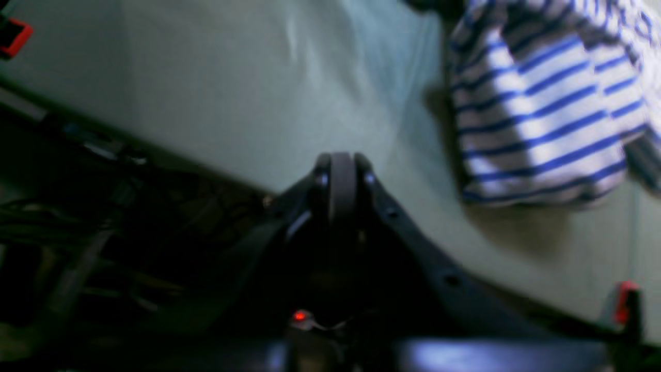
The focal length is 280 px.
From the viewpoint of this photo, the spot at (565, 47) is 7.8 in away.
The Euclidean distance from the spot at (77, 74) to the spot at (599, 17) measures 15.0 in.
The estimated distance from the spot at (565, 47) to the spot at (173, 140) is 11.4 in.
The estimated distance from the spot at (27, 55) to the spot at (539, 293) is 16.7 in.
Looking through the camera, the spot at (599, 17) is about 7.7 in away.
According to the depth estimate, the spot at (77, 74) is 8.0 in from the camera.
